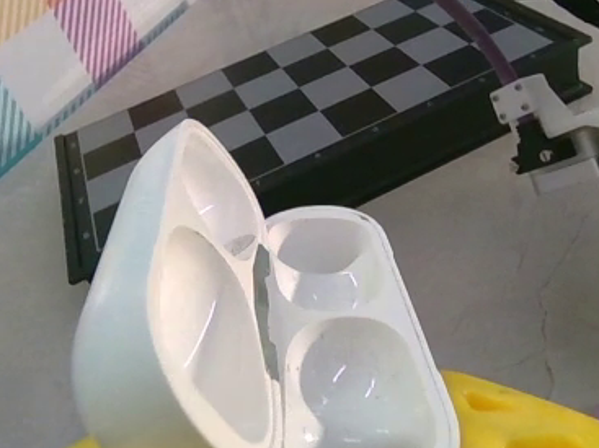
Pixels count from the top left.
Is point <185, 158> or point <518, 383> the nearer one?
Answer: Point <185, 158>
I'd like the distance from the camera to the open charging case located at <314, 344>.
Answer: 3.2 inches
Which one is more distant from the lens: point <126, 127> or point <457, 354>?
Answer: Point <126, 127>
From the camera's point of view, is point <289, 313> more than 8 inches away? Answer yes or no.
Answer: No
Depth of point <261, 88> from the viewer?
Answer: 18.6 inches
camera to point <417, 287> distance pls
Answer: 13.7 inches
